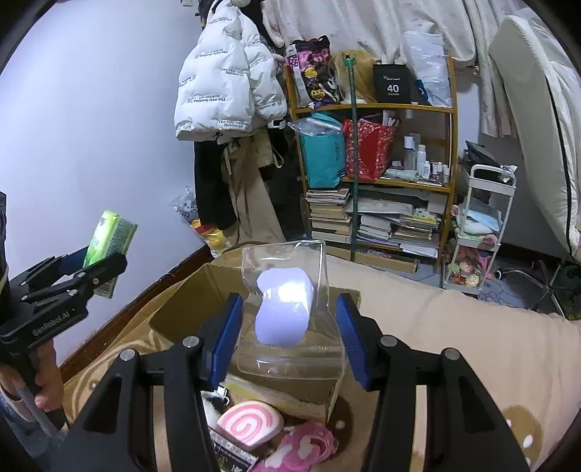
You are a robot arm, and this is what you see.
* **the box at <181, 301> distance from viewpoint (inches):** 11.8
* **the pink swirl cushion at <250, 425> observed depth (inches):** 7.2
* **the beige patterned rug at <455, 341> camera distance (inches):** 10.2
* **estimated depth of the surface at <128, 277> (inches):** 37.7
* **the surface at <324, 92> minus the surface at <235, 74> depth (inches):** 6.3
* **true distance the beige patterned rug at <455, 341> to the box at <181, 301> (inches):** 17.2
